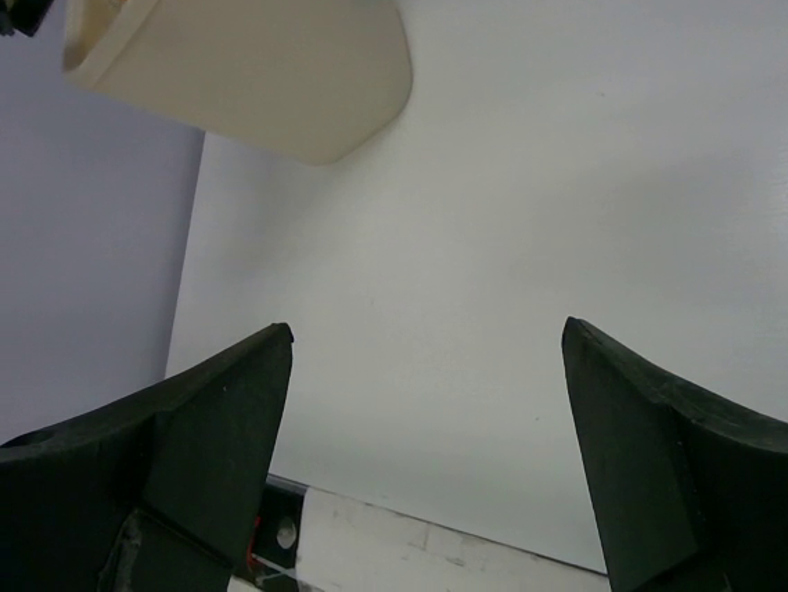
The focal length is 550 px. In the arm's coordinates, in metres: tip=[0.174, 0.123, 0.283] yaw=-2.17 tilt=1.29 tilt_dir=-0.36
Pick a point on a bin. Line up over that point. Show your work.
Bin: at (263, 58)
Spot straight below the gripper: (706, 395)
Offset right in the picture ≈ -0.250 m
Offset up in the picture ≈ 0.272 m
Picture right, in the arm's axes = (cos(yaw), sin(yaw)) = (cos(-2.17), sin(-2.17)) = (-0.564, -0.826)
Picture up, in the arm's axes = (-sin(yaw), cos(yaw)) = (0.826, -0.564)
Move = offset right × picture right + offset up × picture up = -0.250 × (-0.564, -0.826) + 0.272 × (0.826, -0.564) = (0.366, 0.053) m
New position = tip + move = (0.174, 0.123) + (0.366, 0.053) = (0.540, 0.176) m
Length of the move = √(0.366² + 0.053²) = 0.370 m
Lined up already (within 0.02 m)? 0.370 ≥ 0.02, so no
